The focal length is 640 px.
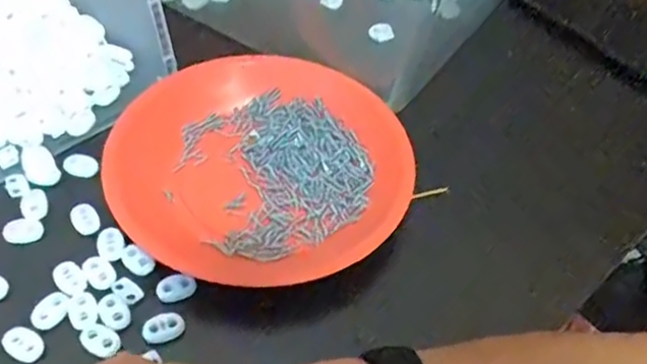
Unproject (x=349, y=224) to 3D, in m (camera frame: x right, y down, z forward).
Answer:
(0.016, 0.027, 0.405)

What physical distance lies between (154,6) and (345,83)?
144 mm

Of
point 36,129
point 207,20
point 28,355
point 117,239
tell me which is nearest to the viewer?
point 28,355

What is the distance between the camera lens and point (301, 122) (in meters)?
0.455

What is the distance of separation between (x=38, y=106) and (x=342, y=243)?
0.231 m

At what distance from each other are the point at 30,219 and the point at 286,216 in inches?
6.24

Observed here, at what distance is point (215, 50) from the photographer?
527 mm

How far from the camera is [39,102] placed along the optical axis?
0.440m

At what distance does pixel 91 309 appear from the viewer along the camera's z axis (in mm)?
356

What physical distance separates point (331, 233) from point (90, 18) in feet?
0.845

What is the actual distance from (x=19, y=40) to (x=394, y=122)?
288 millimetres

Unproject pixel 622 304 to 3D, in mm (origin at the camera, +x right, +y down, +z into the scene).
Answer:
(270, 111, 576)

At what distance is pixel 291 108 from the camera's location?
0.464m

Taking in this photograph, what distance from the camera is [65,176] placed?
1.370 feet

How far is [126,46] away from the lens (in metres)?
0.489

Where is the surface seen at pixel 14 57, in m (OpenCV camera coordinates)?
(-0.230, -0.093, 0.475)

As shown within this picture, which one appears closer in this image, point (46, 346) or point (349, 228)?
point (46, 346)

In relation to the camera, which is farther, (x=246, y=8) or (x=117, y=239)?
(x=246, y=8)

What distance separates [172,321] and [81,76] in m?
0.206

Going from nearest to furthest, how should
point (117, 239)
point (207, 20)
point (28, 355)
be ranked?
point (28, 355) < point (117, 239) < point (207, 20)

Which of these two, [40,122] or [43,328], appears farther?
[40,122]

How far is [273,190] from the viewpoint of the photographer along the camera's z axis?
1.381 feet

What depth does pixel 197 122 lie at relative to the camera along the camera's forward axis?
45.4cm
